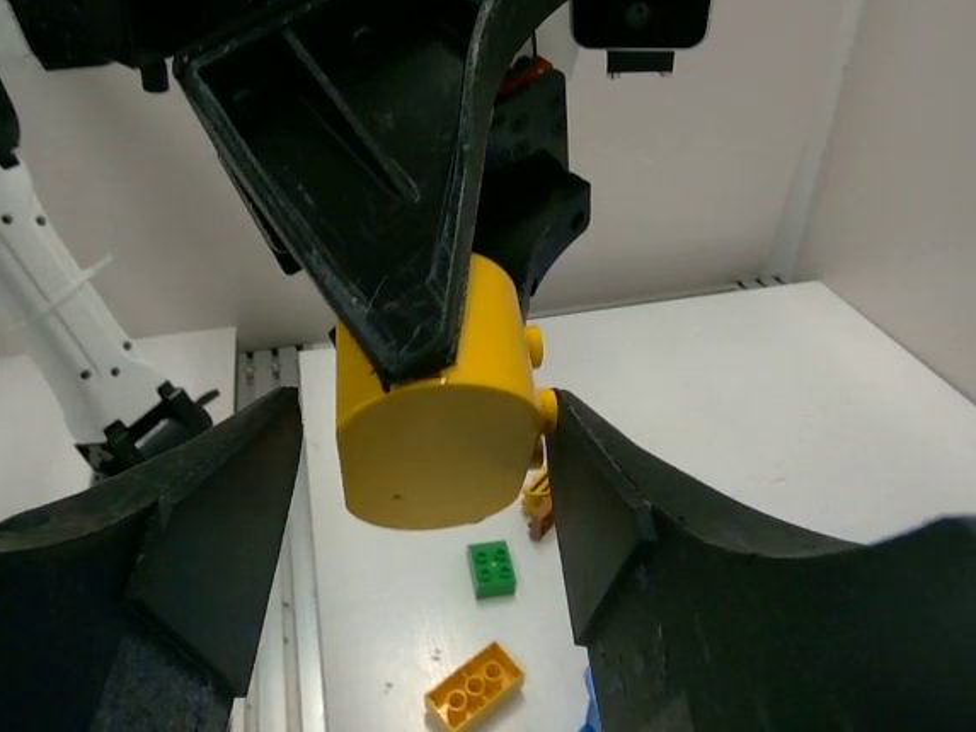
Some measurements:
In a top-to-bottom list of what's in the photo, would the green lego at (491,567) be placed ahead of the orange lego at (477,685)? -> yes
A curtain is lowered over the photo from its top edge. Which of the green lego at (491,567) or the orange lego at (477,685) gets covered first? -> the green lego
